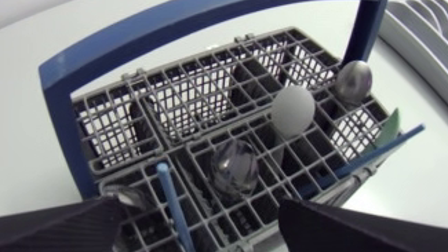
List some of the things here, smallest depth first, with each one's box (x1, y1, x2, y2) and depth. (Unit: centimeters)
- metal spoon: [101, 185, 153, 212], 16.7 cm
- metal spoon: [210, 139, 259, 200], 17.8 cm
- blue plastic utensil: [299, 124, 425, 197], 18.5 cm
- metal spoon: [334, 61, 372, 107], 20.9 cm

